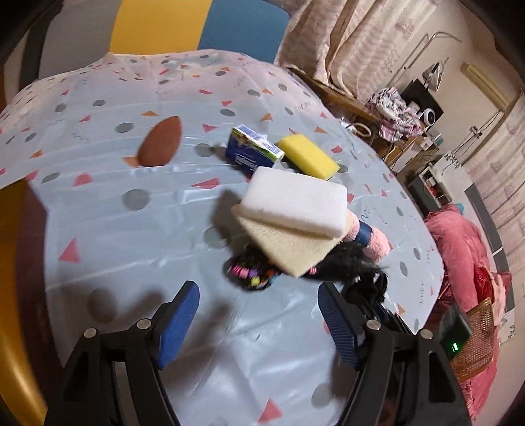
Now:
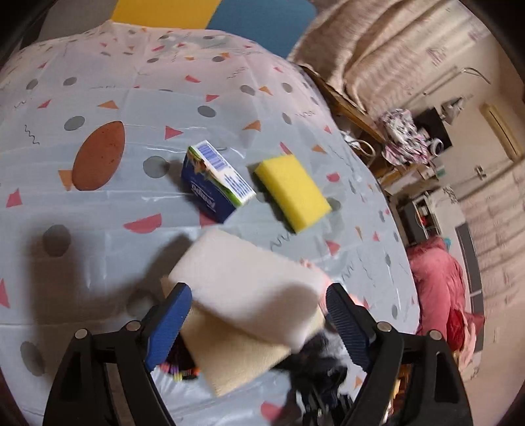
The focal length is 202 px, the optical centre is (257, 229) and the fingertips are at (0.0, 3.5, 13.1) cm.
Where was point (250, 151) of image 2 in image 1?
[269, 134]
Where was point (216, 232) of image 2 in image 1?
[267, 170]
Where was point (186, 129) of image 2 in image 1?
[219, 125]
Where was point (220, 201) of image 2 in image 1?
[260, 161]
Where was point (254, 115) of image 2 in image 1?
[265, 110]
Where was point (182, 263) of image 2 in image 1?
[249, 190]
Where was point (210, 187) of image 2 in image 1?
[252, 152]
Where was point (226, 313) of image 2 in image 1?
[289, 215]
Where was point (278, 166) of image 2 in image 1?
[293, 142]
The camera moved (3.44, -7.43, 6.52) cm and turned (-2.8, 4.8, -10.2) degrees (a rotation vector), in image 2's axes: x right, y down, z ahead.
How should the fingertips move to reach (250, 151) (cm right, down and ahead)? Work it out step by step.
Same point in image 1: (269, 134)
Lens distortion: too large to triangulate
Estimated depth: about 26.6 cm
Right of the camera: about -1.0 cm
Down from the camera: about -10.9 cm
From the fingertips = (right, down, depth) - fingertips = (-1.0, -10.9, 26.6) - (0.0, 3.5, 13.1) = (-1.0, -14.4, 13.5) cm
Is that point where the fingertips would close? no
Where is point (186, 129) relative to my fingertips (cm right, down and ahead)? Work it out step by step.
Same point in image 1: (219, 125)
Lens distortion: too large to triangulate
Estimated depth: about 23.4 cm
Right of the camera: about -9.5 cm
Down from the camera: about -13.2 cm
From the fingertips = (right, down, depth) - fingertips = (-9.5, -13.2, 23.4) - (0.0, 3.5, 13.1) = (-9.5, -16.7, 10.3) cm
Is that point where the fingertips would close? no
